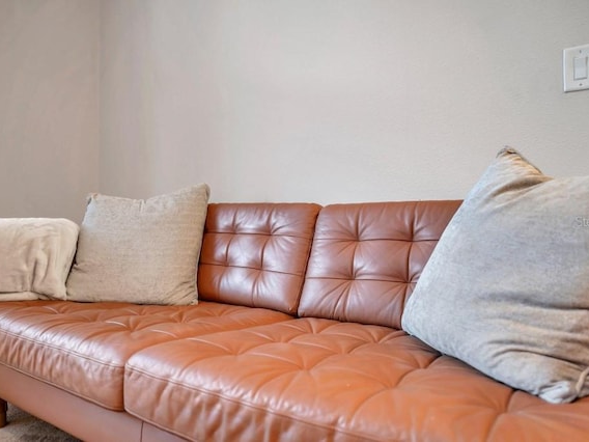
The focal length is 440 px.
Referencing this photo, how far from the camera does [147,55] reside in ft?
8.22

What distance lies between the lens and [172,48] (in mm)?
2372

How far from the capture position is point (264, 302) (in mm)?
1526

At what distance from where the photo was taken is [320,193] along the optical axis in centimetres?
181

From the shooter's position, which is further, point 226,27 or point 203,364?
point 226,27

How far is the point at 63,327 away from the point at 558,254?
1.19m

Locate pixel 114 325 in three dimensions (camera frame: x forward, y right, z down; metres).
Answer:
(1.24, -0.50, 0.29)

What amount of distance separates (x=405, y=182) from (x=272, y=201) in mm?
635

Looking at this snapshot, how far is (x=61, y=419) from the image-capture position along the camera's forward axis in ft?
3.84

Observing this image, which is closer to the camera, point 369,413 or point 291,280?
point 369,413

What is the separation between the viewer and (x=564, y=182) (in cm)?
83

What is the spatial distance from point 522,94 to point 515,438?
1.11m

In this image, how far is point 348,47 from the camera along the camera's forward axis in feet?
5.64

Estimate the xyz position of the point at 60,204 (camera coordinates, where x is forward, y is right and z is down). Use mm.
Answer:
(2645, -1381, -95)

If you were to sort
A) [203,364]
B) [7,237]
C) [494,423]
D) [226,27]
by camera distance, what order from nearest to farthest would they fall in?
[494,423], [203,364], [7,237], [226,27]

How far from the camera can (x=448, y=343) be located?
2.86ft

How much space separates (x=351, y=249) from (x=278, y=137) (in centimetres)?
73

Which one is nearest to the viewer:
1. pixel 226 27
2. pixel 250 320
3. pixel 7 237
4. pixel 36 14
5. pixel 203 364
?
pixel 203 364

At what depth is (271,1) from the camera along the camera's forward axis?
1957 mm

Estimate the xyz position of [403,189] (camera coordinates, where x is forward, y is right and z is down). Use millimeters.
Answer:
(1580, 394, -114)

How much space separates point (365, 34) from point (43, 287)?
59.4 inches

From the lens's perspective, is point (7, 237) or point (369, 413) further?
point (7, 237)

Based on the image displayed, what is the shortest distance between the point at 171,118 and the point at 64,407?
1605mm
